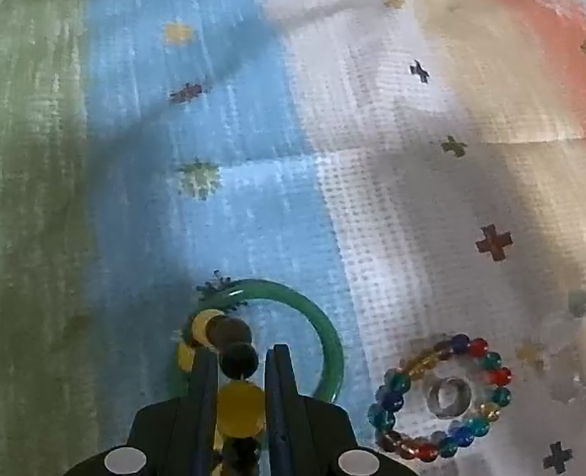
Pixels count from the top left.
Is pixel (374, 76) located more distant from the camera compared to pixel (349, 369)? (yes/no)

yes

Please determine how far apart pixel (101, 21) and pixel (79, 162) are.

I get 109 mm.

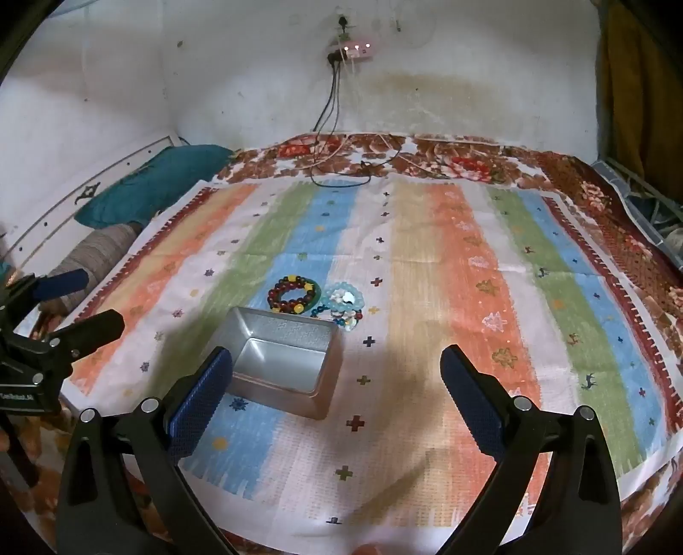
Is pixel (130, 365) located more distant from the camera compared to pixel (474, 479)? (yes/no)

yes

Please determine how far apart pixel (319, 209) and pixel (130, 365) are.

I get 534 mm.

